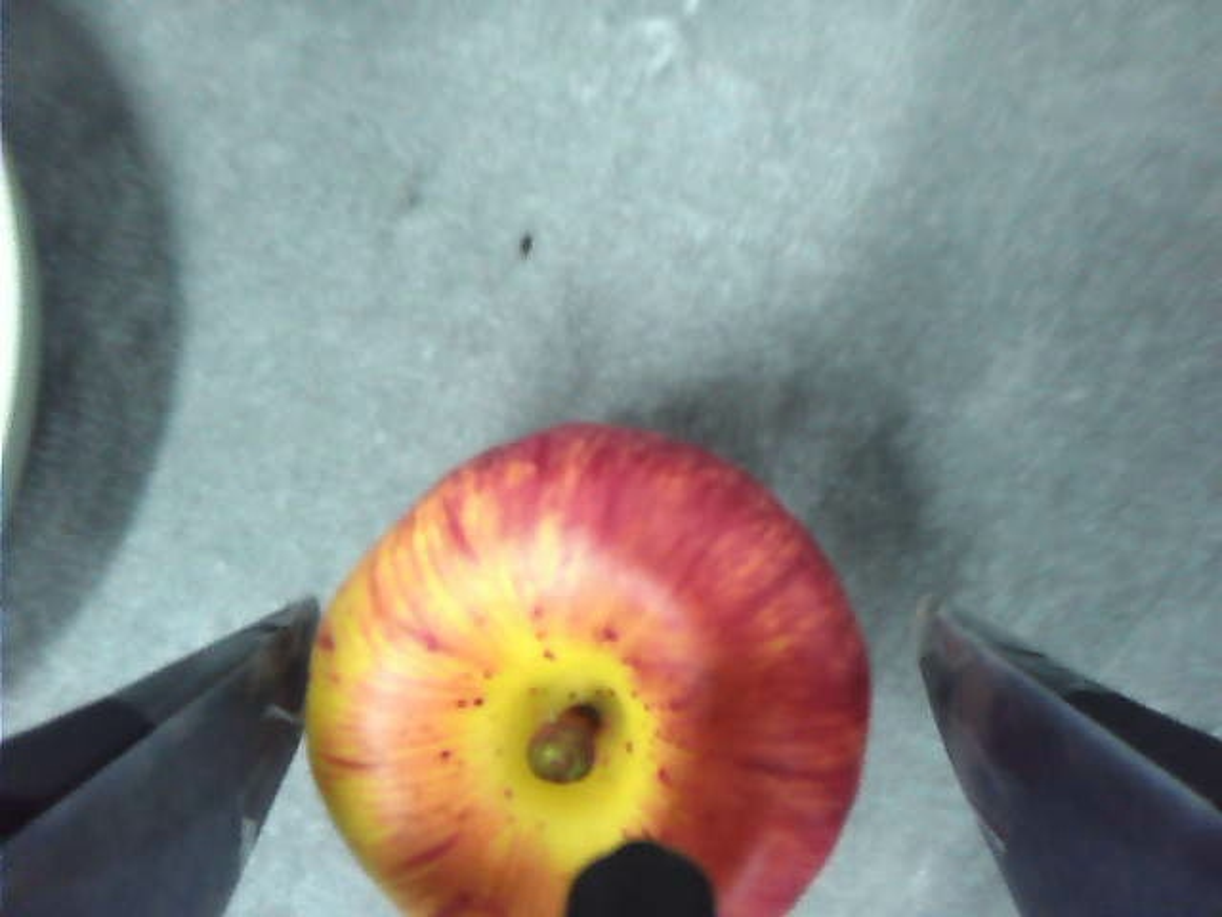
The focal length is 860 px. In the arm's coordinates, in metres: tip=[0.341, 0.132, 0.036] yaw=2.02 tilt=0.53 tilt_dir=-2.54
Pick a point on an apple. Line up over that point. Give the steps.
Apple: at (583, 669)
Where the gripper would land: (625, 622)
Gap right in the picture ≈ -0.002 m
Gap up in the picture ≈ -0.004 m
Picture right, in the arm's axes = (cos(yaw), sin(yaw)) = (cos(2.02), sin(2.02)) = (-0.434, 0.901)
Picture up, in the arm's axes = (-sin(yaw), cos(yaw)) = (-0.901, -0.434)
Move = gap right × picture right + gap up × picture up = -0.002 × (-0.434, 0.901) + (-0.004) × (-0.901, -0.434) = (0.004, 0.000) m
Target = tip + move = (0.341, 0.132) + (0.004, 0.000) = (0.345, 0.132) m
Distance to move = √(0.004² + 0.000²) = 0.004 m
Lined up to begin with (within 0.02 m)? 0.004 < 0.02, so yes
